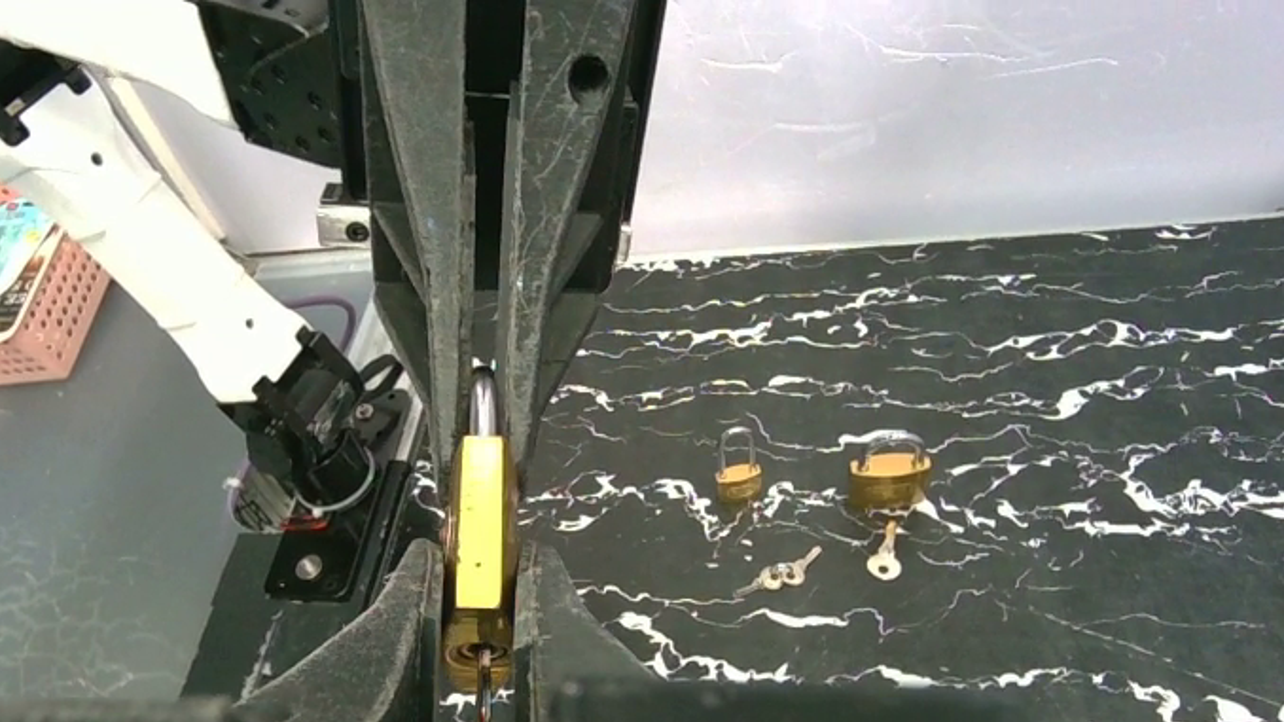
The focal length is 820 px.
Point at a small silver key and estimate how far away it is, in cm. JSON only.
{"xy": [767, 582], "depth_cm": 52.5}
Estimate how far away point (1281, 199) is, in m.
0.64
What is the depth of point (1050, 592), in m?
0.48
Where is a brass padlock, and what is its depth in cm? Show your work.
Location: (889, 472)
Edge pixels: (851, 470), (930, 470)
Size in the image = 930 - 851 = 79 px
Physical size ≈ 4.7 cm
Distance from the camera = focal length * physical size / size in the image = 820 * 4.7 / 79 = 48.8 cm
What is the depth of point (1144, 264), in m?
0.61
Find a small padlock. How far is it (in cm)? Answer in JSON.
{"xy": [739, 478], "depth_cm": 54.7}
